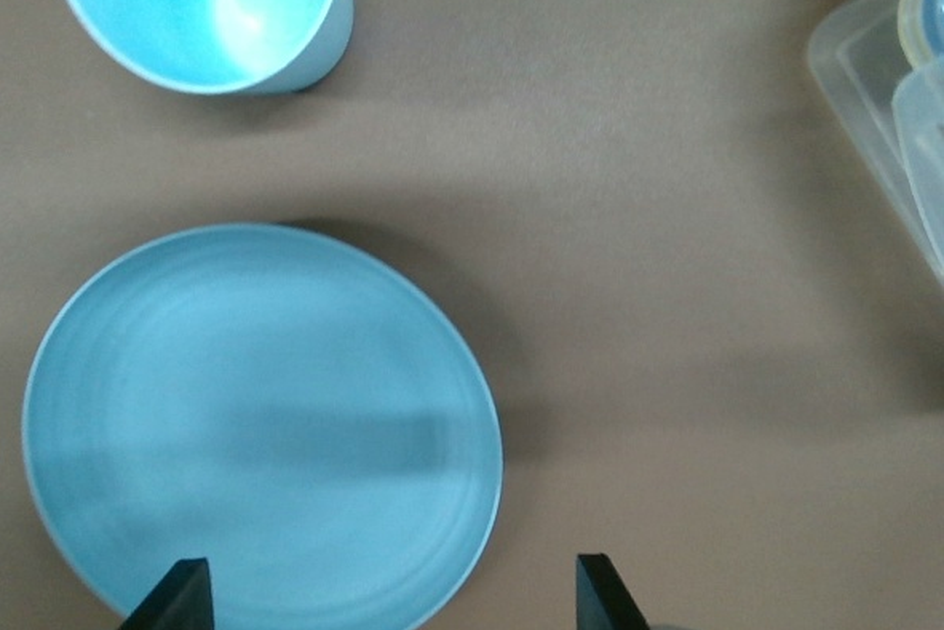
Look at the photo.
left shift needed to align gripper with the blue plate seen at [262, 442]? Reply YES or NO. YES
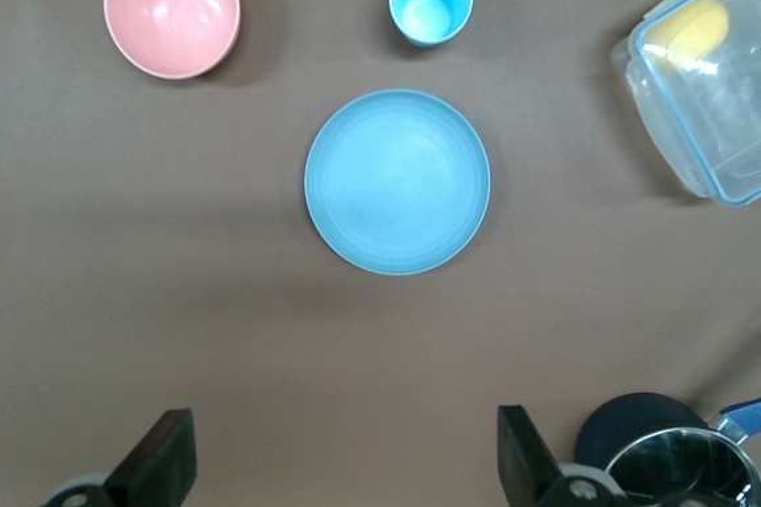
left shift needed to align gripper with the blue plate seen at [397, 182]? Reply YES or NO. NO
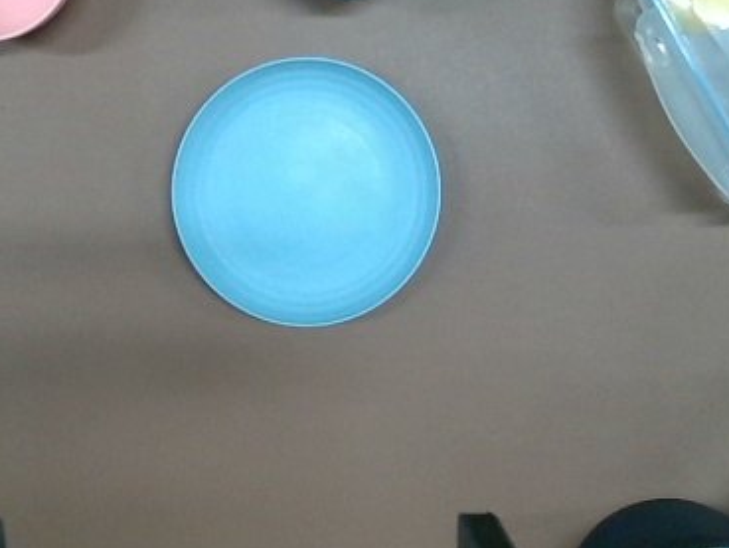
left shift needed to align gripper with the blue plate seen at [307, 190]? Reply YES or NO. NO
